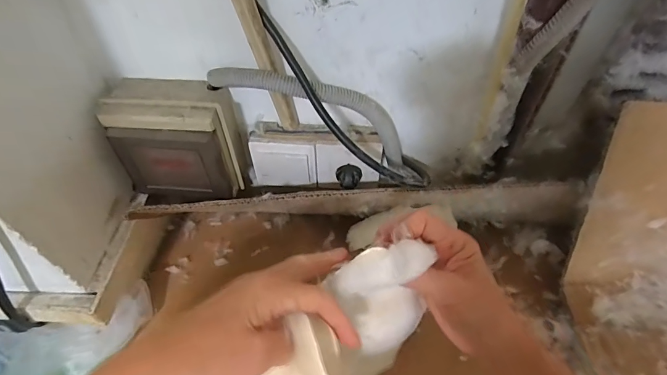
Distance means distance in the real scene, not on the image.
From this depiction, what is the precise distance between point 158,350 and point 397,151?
0.359 meters

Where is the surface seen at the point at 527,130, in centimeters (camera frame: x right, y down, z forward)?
(22.8, -6.7, 44.3)

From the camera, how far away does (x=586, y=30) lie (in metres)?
0.351

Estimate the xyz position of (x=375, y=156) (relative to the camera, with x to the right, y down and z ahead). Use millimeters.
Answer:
(55, -40, 494)

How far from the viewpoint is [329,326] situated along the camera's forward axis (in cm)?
25.5

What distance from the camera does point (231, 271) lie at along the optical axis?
0.564m

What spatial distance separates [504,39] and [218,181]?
356 millimetres

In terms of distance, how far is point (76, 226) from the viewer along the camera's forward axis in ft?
1.393

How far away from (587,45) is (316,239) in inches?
16.63

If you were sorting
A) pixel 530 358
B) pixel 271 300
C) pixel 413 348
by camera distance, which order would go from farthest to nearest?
1. pixel 413 348
2. pixel 530 358
3. pixel 271 300

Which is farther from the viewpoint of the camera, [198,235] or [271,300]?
[198,235]

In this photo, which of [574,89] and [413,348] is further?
[413,348]

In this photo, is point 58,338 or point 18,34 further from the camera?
point 58,338

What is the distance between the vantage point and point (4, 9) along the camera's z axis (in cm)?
32.8

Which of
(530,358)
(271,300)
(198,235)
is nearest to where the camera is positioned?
(271,300)

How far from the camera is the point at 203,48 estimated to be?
448 millimetres

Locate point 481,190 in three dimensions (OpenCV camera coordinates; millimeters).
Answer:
(180, 4, 460)

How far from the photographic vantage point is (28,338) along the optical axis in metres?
0.452

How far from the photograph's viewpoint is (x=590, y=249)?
0.457 meters

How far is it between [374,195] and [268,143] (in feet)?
0.495

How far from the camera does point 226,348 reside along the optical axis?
21.0 cm

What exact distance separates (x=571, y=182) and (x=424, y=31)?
259 mm

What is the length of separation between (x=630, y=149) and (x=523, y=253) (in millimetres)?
215
